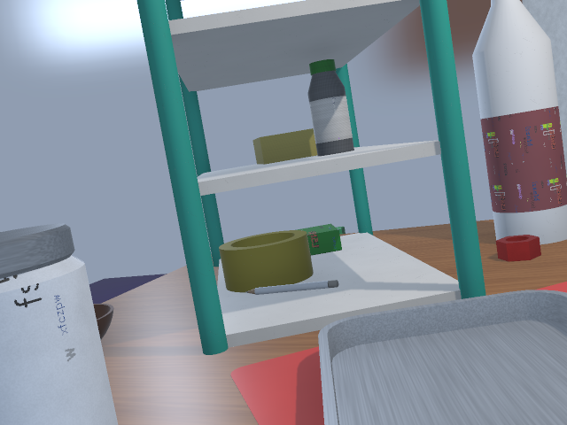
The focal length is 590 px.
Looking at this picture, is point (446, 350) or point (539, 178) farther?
point (539, 178)

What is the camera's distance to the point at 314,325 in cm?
51.1

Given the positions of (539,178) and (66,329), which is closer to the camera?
(66,329)

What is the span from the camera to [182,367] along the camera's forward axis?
0.47 meters

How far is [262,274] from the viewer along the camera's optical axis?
640 millimetres

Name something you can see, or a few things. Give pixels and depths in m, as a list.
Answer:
- nut (518, 248): 0.629 m
- pen (294, 287): 0.613 m
- bottle (329, 110): 0.674 m

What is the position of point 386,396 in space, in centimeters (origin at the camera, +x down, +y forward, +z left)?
(11.0, 35.4, -6.2)

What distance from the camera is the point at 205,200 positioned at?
2.904 feet

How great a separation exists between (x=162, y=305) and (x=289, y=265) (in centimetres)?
17.1

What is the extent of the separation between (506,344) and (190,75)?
18.96 inches

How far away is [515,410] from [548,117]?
459 mm

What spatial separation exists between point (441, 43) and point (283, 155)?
1.014 feet

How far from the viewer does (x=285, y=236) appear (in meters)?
0.71

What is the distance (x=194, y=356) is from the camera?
498mm

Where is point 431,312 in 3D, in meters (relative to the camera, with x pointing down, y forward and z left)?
(0.075, 0.445, -0.111)

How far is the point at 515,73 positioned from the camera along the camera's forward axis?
670 millimetres

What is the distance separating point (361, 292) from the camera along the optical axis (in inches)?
22.36

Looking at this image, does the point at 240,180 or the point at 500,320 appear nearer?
the point at 500,320
